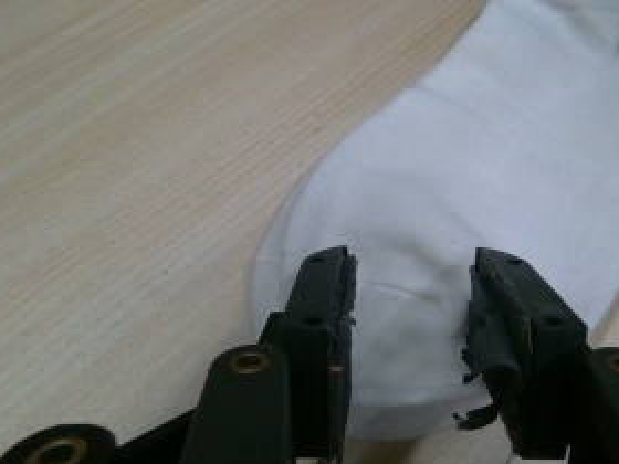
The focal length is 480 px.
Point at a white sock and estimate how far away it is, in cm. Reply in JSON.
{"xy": [522, 160], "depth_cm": 14.9}
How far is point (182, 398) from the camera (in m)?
0.108
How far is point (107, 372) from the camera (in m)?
0.108
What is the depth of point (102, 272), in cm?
11.8
